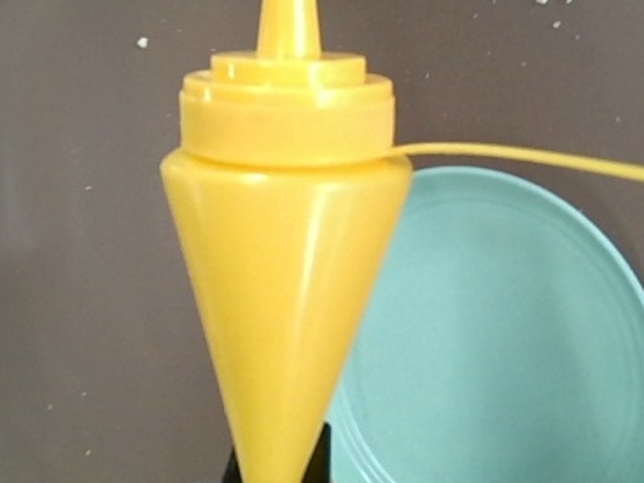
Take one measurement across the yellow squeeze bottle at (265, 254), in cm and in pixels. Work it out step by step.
Real size ≈ 3.6 cm
Endpoints: (177, 229), (372, 284)
Apparent size = √((372 − 177)² + (284 − 229)²) = 203 px
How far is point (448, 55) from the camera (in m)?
0.353
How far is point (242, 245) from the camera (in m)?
0.110
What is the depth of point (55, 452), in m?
0.555
